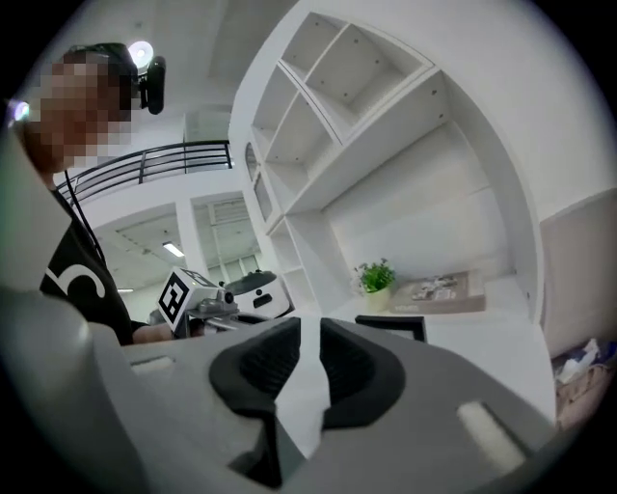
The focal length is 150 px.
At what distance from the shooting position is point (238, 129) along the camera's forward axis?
5.430 ft

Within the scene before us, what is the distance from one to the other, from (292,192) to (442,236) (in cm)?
69.5

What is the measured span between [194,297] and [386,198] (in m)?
0.64

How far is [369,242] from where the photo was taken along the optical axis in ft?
2.10

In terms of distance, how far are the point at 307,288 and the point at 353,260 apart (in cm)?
36.4

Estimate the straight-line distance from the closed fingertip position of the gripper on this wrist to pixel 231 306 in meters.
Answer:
0.16

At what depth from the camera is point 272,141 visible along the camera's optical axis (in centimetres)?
58.5

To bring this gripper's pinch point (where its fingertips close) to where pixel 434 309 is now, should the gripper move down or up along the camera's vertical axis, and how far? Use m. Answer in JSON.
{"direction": "down", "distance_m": 0.114}

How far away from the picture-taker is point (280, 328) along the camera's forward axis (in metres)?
0.09

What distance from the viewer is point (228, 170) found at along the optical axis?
2.05 m

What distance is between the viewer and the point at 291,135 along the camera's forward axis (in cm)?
58.8

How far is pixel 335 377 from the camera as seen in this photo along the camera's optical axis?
0.08m

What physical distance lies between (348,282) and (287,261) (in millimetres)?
393

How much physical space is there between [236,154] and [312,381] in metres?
2.70

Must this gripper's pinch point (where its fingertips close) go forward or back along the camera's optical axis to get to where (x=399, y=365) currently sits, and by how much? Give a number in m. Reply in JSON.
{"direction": "back", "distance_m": 0.061}

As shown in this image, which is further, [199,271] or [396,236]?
[199,271]

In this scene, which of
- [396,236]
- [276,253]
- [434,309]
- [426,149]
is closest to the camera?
[434,309]

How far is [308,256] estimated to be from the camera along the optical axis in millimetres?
685

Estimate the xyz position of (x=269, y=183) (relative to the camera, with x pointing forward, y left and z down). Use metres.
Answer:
(0.686, 0.201, -0.319)

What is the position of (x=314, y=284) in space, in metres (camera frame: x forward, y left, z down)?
(0.662, -0.026, 0.173)

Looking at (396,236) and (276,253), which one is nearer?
(396,236)

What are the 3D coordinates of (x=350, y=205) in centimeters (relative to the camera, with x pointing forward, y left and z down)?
(67.3, -19.9, -20.2)

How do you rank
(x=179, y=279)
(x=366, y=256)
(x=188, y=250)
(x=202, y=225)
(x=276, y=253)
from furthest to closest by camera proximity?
(x=202, y=225) → (x=188, y=250) → (x=276, y=253) → (x=366, y=256) → (x=179, y=279)

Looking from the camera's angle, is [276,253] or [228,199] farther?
[228,199]

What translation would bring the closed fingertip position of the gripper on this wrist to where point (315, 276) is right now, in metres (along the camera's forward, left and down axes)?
(0.568, -0.038, 0.086)

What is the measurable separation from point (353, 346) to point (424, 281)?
1.753 ft

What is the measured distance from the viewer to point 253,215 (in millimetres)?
1864
